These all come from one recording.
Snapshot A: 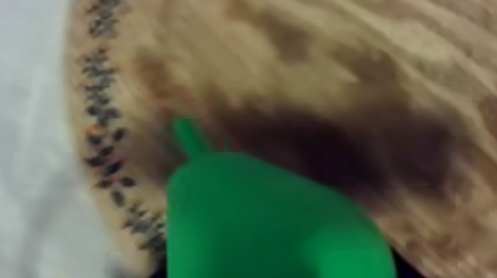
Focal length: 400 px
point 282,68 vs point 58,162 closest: point 282,68
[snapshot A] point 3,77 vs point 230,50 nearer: point 230,50
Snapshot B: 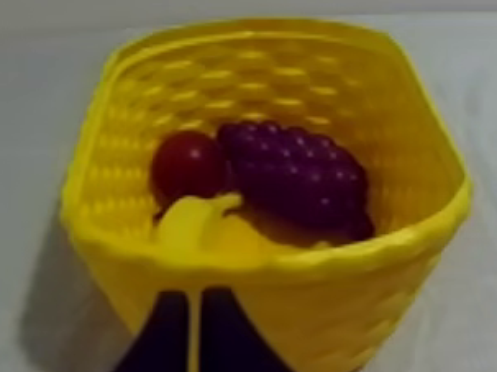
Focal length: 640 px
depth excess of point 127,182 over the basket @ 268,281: 0.145 metres
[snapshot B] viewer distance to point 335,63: 0.412 metres
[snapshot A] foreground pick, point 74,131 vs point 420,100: point 420,100
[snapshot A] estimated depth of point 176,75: 0.198 metres
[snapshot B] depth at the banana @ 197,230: 0.374 metres
